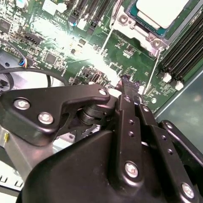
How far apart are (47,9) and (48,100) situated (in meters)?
0.14

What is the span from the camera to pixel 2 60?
0.23m

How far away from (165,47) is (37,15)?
146 mm

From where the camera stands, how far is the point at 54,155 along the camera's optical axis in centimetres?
6.5

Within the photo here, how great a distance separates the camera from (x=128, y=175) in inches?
2.35

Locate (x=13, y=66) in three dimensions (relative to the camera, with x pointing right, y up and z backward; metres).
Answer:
(-0.119, 0.047, -0.234)

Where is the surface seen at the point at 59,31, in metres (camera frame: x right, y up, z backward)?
(-0.048, 0.079, -0.192)

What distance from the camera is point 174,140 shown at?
0.348 feet

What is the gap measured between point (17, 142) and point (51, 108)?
0.064ft

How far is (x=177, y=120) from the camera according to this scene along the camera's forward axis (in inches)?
7.92

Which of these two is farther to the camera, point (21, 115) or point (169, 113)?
point (169, 113)

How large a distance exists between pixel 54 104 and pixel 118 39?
138 mm

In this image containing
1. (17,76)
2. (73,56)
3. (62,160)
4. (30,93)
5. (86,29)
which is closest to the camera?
(62,160)

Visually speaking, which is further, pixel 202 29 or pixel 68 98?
pixel 202 29

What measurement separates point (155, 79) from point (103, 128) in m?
0.13

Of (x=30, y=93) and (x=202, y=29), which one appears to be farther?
(x=202, y=29)

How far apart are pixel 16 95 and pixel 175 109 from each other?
193 millimetres

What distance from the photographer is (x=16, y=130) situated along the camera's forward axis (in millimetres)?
70

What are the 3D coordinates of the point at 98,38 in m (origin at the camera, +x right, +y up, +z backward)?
(-0.003, 0.072, -0.193)

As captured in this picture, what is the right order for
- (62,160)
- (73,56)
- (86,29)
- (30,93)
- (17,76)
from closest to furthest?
(62,160)
(30,93)
(86,29)
(73,56)
(17,76)

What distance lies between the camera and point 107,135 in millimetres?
86

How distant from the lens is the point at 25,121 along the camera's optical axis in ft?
0.22

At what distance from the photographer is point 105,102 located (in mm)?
111
